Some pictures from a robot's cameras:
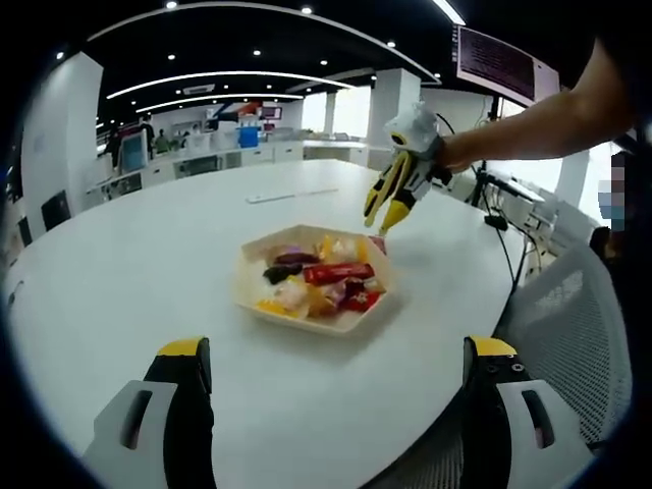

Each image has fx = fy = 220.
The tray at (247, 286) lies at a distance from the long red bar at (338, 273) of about 0.119 m.
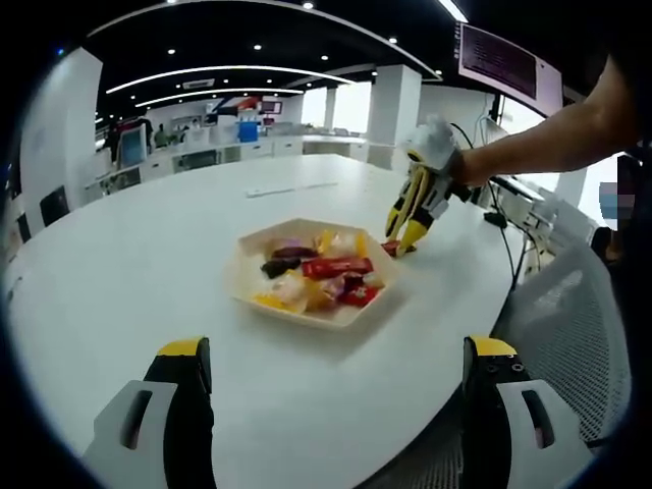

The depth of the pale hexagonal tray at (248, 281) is 0.254 m.
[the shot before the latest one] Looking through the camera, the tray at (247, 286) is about 0.250 m away.
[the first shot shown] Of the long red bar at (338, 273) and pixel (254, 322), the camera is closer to pixel (254, 322).
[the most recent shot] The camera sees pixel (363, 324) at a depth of 0.228 m.
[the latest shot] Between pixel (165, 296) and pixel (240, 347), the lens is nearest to pixel (240, 347).
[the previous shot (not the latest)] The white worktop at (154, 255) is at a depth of 0.299 m.
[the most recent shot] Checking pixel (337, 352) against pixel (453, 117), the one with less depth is pixel (337, 352).
